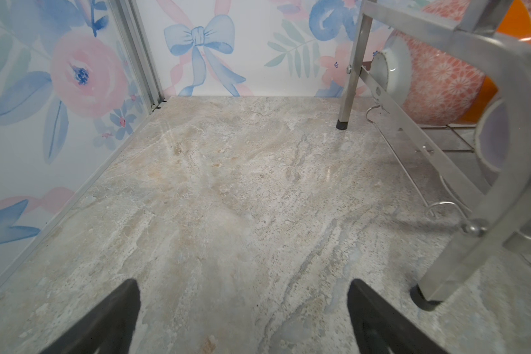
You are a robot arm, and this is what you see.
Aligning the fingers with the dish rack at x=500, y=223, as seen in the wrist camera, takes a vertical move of 0.8 in up.
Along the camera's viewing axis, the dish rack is 4.0 in out.
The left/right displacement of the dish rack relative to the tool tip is 4.7 in to the right.
